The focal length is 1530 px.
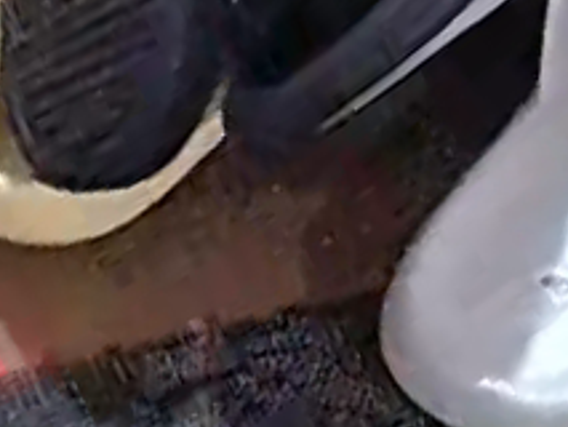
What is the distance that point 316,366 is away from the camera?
0.450m

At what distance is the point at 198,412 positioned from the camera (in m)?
0.444

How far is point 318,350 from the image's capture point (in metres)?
0.453

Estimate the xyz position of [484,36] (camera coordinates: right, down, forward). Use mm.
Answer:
(66, -59, 506)

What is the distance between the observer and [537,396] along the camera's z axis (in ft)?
1.420

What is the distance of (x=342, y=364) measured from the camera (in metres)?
0.449

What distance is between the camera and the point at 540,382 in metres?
0.434

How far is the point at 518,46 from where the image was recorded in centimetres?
50.7

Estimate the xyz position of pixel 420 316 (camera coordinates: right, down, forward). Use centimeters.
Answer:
(3.9, 2.9, 44.3)

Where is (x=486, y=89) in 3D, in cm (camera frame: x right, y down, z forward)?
(6.7, -4.1, 50.9)

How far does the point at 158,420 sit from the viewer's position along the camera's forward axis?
1.452ft

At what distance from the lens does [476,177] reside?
48.2 cm
